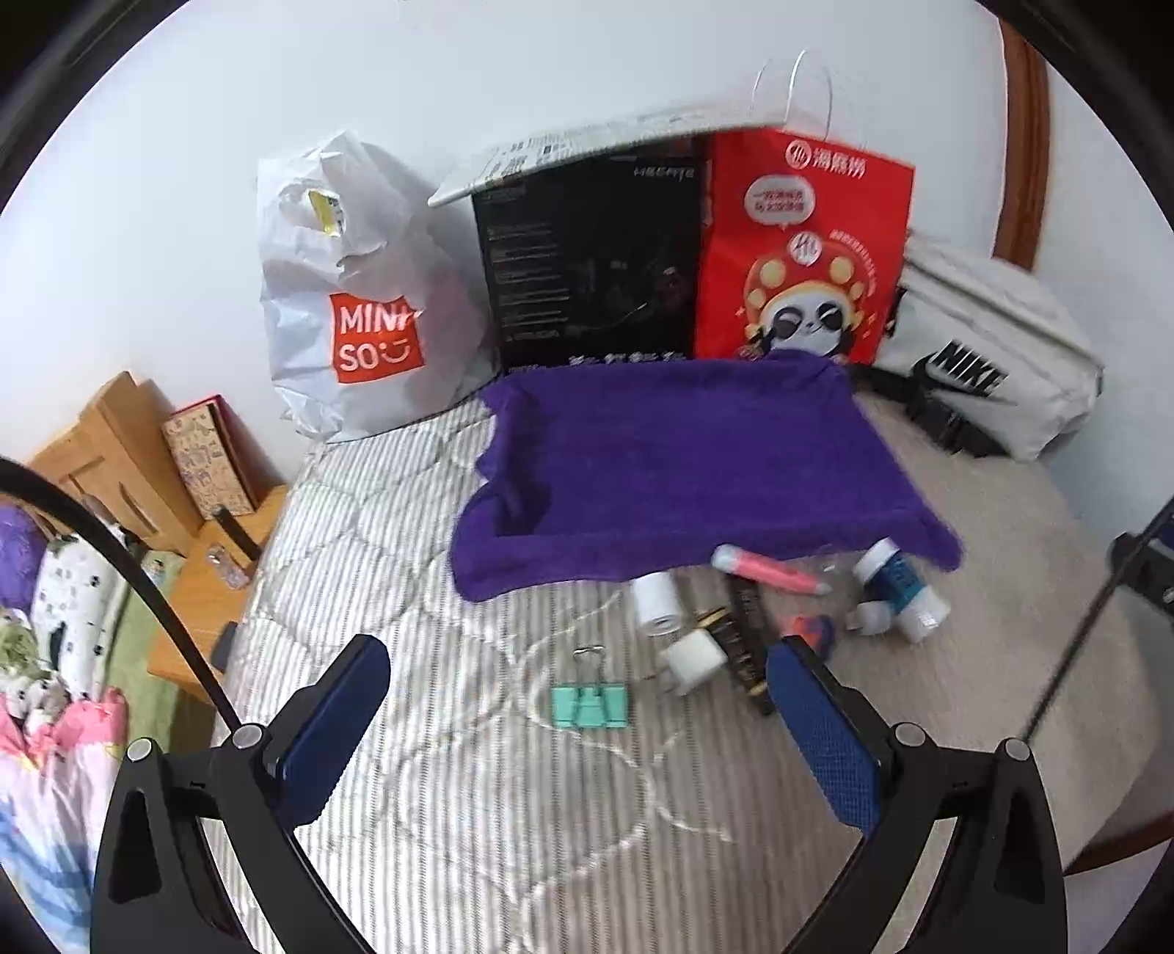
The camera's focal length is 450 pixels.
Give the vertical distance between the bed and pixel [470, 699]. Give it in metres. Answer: 0.000 meters
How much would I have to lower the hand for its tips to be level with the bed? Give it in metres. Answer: 0.145 meters
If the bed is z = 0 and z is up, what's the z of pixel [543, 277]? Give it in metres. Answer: 0.122 meters
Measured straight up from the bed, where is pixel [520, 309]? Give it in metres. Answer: 0.091 meters
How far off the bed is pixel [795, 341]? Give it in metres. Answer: 0.052 meters
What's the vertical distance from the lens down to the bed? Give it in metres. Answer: 0.266 meters
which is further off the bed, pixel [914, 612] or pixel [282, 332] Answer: pixel [282, 332]
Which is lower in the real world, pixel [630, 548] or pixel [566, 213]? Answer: pixel [630, 548]
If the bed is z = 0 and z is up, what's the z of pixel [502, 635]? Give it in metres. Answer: 0.000 meters
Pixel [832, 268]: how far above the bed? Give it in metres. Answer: 0.139 meters
